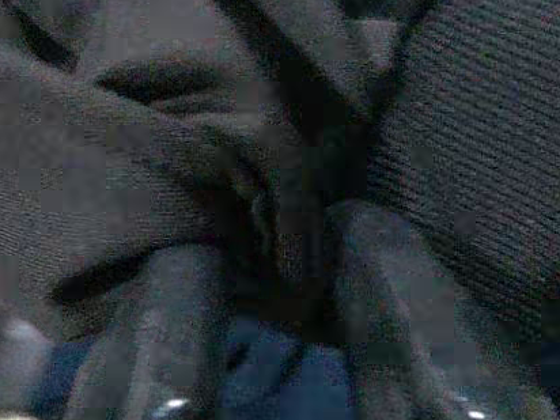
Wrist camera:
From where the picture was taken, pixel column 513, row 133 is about 8.7 centimetres away.
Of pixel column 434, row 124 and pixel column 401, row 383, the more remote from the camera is pixel column 434, row 124.
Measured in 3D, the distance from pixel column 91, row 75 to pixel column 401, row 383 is 6.9 centimetres.
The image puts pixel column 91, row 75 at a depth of 9.1 centimetres.
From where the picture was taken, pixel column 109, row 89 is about 8.9 centimetres away.
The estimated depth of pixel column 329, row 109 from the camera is 9.8 centimetres.
